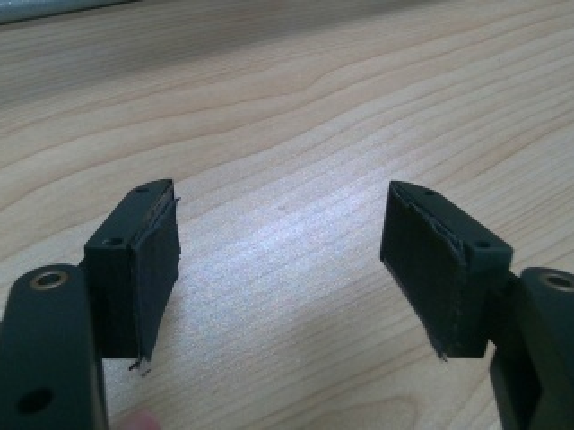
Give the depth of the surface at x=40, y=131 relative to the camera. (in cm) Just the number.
13.3
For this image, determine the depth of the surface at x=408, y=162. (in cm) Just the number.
17.0
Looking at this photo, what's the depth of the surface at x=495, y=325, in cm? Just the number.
7.9
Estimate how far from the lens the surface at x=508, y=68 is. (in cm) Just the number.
22.0
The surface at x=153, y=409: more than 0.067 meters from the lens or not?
yes
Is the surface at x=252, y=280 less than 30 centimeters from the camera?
yes
